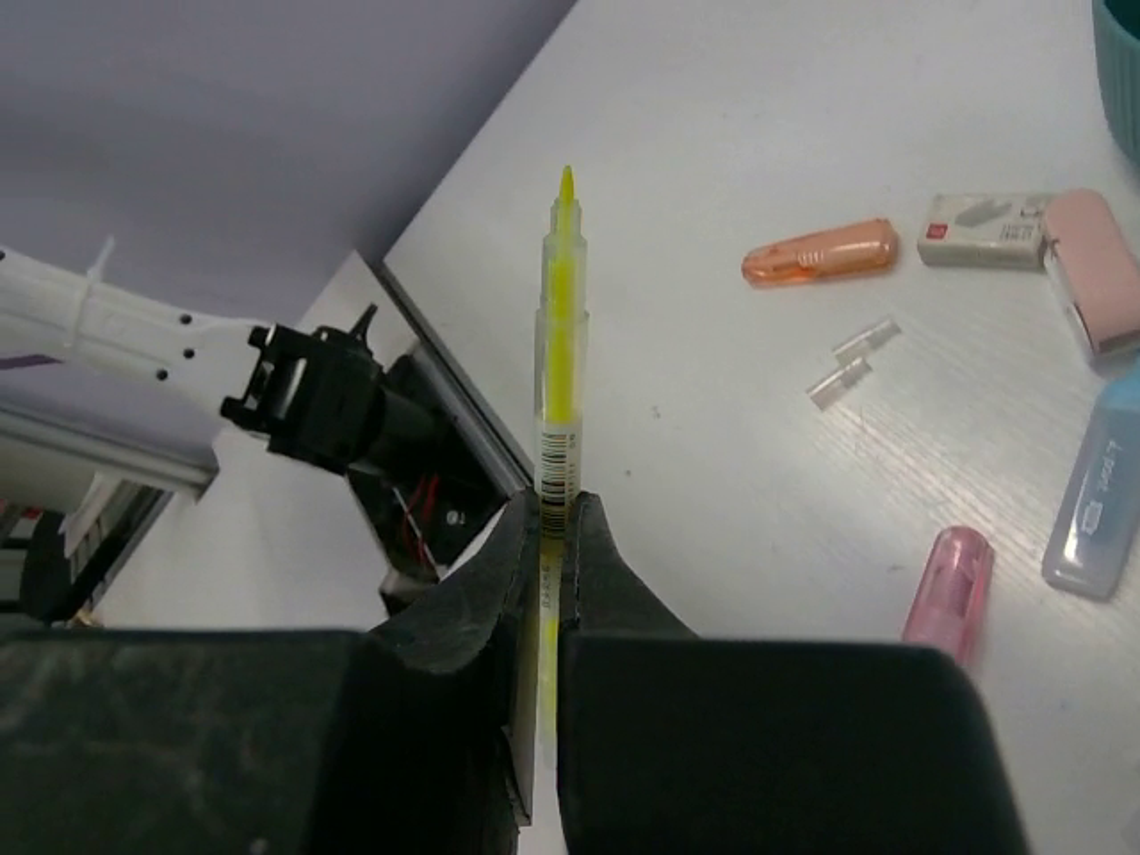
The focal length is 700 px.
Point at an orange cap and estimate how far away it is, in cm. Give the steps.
Location: (822, 253)
Endpoints: (743, 274), (898, 241)
Span in the image = √((898 − 743)² + (274 − 241)²) = 158 px
Real span ≈ 8.5 cm
Depth = focal length × real span ÷ span in the image = 700 × 8.5 ÷ 158 = 37.7 cm
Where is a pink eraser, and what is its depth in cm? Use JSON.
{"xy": [1096, 268], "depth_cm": 27.3}
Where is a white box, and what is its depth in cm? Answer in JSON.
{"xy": [985, 228], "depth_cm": 32.5}
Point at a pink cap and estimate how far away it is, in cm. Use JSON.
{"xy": [944, 590], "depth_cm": 28.8}
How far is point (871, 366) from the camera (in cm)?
35.2
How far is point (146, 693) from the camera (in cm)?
3.2
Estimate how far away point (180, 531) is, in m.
0.75
